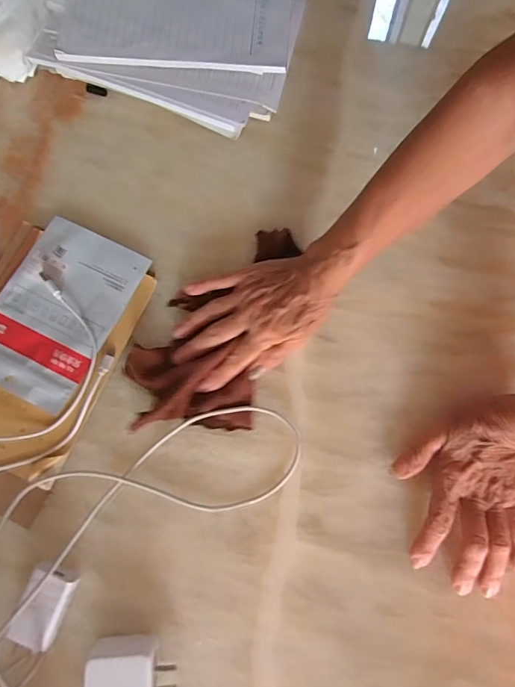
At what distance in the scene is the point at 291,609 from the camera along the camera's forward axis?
0.38m

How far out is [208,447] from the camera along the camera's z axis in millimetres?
404

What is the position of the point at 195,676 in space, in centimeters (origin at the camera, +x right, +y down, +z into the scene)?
(-4.8, 25.2, 37.6)

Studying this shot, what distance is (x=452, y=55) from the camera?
464mm

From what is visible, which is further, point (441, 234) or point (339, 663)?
point (441, 234)

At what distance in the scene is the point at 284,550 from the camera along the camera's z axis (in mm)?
389

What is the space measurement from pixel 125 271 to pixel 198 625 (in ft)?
1.02

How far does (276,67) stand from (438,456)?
42.7 cm

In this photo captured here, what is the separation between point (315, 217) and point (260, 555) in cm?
32.3

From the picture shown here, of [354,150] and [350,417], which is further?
[354,150]

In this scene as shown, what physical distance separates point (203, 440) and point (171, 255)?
186 mm

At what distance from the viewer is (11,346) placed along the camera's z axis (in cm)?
40.7

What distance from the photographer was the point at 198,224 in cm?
43.8

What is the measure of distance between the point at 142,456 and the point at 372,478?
0.676 feet

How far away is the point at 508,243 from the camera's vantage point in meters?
0.43

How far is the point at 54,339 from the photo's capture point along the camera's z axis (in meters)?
0.41

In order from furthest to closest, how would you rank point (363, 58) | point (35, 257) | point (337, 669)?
point (363, 58) → point (35, 257) → point (337, 669)

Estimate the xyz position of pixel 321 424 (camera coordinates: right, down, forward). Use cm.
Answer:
(5.9, 6.9, 40.4)

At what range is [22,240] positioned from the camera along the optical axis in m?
0.43

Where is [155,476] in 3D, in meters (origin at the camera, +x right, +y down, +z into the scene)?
(-0.090, 0.111, 0.398)

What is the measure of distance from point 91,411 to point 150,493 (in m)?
0.09

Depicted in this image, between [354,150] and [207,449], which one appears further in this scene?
[354,150]

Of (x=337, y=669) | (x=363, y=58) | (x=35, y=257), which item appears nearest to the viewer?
(x=337, y=669)
